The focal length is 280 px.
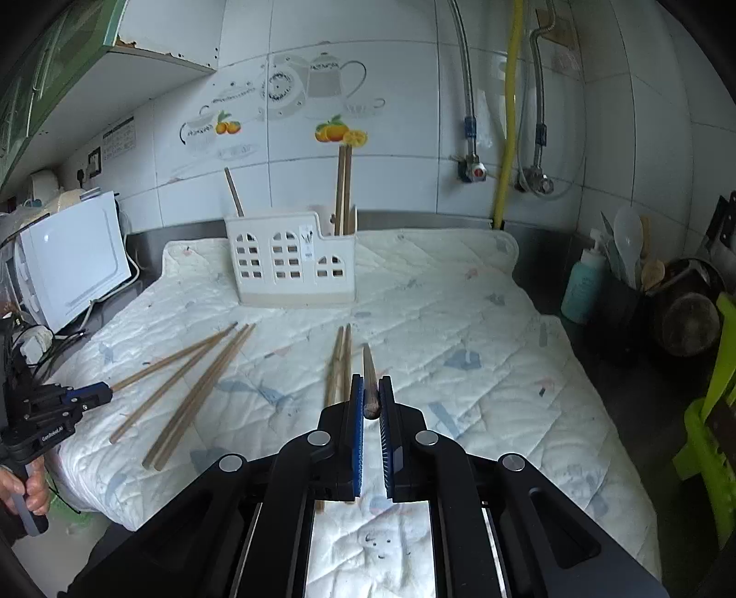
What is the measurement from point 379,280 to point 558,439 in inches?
15.19

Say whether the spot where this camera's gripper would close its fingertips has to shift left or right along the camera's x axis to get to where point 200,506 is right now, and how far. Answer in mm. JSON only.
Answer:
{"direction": "left", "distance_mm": 42}

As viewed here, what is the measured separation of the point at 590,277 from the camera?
349 mm

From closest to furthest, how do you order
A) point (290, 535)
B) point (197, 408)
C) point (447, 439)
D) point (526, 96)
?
point (290, 535) → point (447, 439) → point (197, 408) → point (526, 96)

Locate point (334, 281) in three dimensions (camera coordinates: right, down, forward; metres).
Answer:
(-0.047, -0.047, 0.410)

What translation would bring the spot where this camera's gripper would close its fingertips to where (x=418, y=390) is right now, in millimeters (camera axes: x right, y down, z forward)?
(50, 40, 143)

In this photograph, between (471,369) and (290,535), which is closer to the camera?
(290,535)

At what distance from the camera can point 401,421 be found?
3.50 inches

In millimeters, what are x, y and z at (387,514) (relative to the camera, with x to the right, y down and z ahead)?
(14, 141, 162)

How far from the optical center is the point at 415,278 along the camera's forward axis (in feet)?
1.692

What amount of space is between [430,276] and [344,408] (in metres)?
0.447

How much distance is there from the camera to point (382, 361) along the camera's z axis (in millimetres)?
314

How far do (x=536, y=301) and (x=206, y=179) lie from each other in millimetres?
722

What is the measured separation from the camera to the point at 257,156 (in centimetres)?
48.3

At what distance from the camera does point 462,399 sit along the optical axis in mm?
258

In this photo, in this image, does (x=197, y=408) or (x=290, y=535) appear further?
(x=197, y=408)

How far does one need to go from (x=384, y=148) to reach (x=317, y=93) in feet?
0.576

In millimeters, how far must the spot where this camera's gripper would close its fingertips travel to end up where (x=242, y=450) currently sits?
156

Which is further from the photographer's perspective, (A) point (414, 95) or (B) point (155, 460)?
(A) point (414, 95)

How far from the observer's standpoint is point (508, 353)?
313 mm

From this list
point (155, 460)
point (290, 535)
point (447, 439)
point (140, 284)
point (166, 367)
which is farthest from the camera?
point (140, 284)

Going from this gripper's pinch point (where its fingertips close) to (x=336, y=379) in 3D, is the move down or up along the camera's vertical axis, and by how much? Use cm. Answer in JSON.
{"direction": "down", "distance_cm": 3.2}

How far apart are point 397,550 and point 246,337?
305 mm

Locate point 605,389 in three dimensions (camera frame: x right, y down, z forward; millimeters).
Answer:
(295, 95, 249)

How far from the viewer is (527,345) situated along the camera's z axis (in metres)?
0.321

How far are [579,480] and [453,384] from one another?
16.5 centimetres

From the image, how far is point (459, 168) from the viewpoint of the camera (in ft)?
1.514
